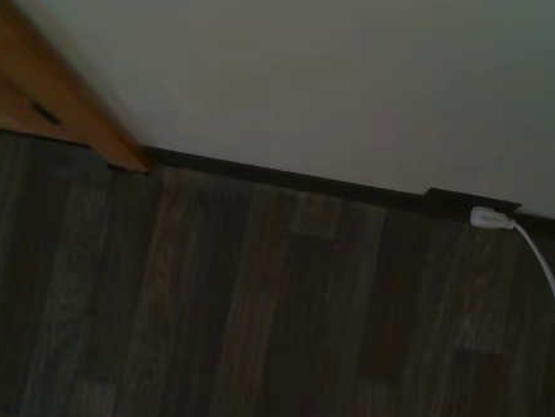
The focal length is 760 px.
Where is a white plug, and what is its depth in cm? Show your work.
Location: (493, 217)
Edge pixels: (470, 216), (515, 221)
Size in the image = √((515 - 470)² + (221 - 216)²) = 45 px
Physical size ≈ 6.3 cm
Distance = focal length × physical size / size in the image = 760 × 6.3 / 45 = 106.4 cm
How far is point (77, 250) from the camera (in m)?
1.099
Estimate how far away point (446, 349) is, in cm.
109.4
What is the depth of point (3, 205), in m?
1.103
